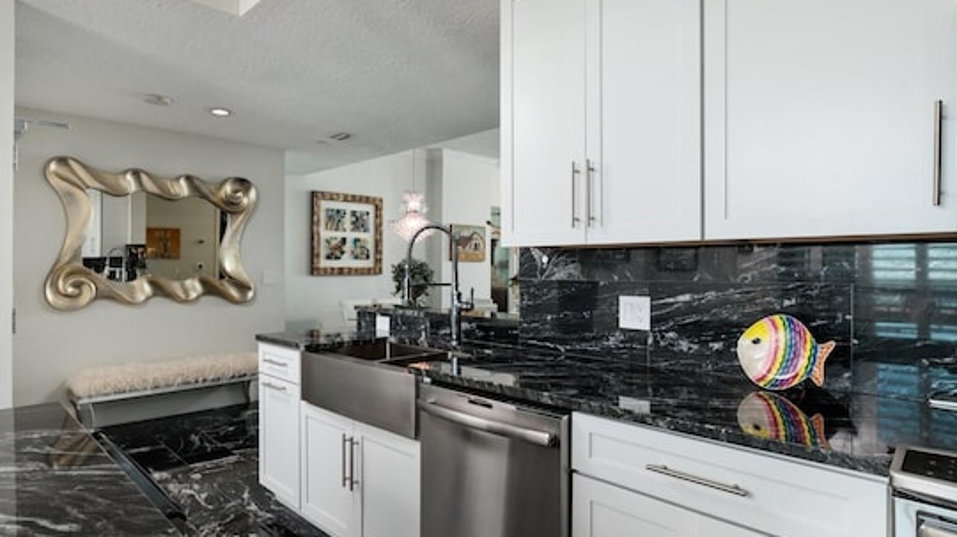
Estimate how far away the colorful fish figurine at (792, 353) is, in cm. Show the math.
Edge pixels: (735, 346), (835, 346)
True size ≈ 28.6 cm
Size in pixels = 835 - 735 = 100 px
Focal length ≈ 550 px
Depth = focal length · true size / size in pixels = 550 · 28.6 / 100 = 157.3 cm
